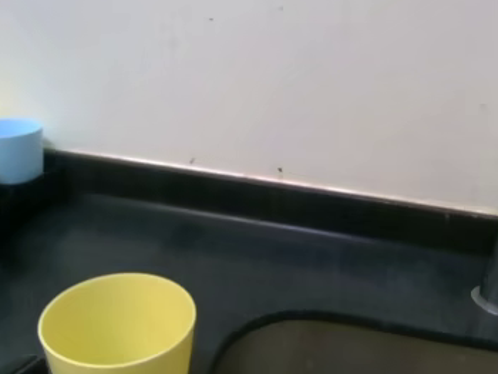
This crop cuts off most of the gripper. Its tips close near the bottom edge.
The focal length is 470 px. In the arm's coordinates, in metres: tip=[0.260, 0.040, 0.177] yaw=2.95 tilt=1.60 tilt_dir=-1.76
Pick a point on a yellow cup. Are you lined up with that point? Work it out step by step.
Yellow cup: pixel (117, 323)
Spot straight below the gripper: below the picture
Offset right in the picture ≈ -0.092 m
Offset up in the picture ≈ 0.141 m
Picture right, in the arm's axes = (cos(yaw), sin(yaw)) = (cos(2.95), sin(2.95)) = (-0.982, 0.190)
Picture up, in the arm's axes = (-sin(yaw), cos(yaw)) = (-0.190, -0.982)
Move = offset right × picture right + offset up × picture up = -0.092 × (-0.982, 0.190) + 0.141 × (-0.190, -0.982) = (0.064, -0.156) m
Goal = tip + move = (0.260, 0.040) + (0.064, -0.156) = (0.324, -0.116) m
Length of the move = √(0.064² + (-0.156)²) = 0.169 m
Lined up (within 0.02 m)? 0.169 ≥ 0.02, so no
